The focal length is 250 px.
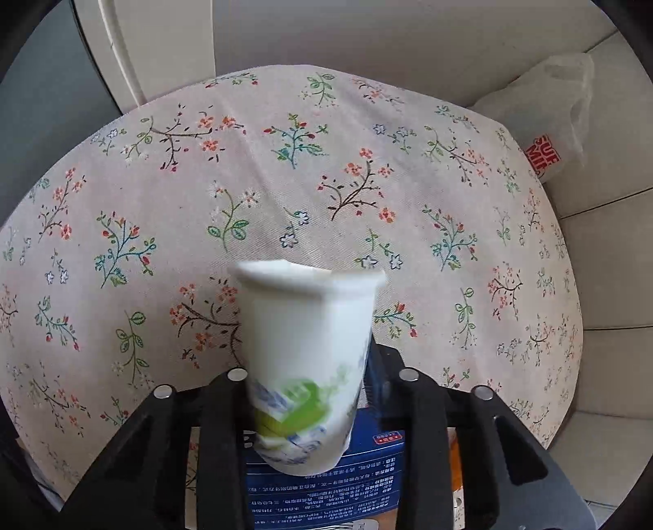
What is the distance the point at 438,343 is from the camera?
152 millimetres

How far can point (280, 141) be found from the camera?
14.3cm

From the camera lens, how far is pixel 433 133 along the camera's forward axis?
17.9 cm

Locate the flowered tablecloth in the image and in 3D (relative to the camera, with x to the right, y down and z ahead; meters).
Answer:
[285, 195], at (-0.024, -0.040, 0.138)

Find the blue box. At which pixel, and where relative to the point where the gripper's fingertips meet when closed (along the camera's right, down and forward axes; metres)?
[326, 480], offset (-0.001, 0.061, -0.046)

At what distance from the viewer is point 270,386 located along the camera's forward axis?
0.07 meters

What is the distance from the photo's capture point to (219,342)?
119 millimetres

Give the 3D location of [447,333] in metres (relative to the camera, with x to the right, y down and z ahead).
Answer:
(0.083, 0.047, 0.155)

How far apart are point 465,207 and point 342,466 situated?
19.2 centimetres

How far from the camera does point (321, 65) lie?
0.937ft

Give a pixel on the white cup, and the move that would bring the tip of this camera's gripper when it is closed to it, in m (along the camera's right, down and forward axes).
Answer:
(309, 367), offset (-0.006, -0.008, -0.063)

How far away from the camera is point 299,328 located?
64mm

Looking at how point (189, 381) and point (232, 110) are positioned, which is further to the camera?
point (232, 110)

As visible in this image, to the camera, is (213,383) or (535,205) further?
(535,205)

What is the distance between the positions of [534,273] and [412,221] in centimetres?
16.3

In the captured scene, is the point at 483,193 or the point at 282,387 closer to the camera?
the point at 282,387

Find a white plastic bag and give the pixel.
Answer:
[547,109]

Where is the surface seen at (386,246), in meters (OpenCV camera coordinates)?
(0.036, -0.012, 0.151)

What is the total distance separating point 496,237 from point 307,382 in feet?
0.65

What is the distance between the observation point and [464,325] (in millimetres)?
160

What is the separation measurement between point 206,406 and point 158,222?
105 mm
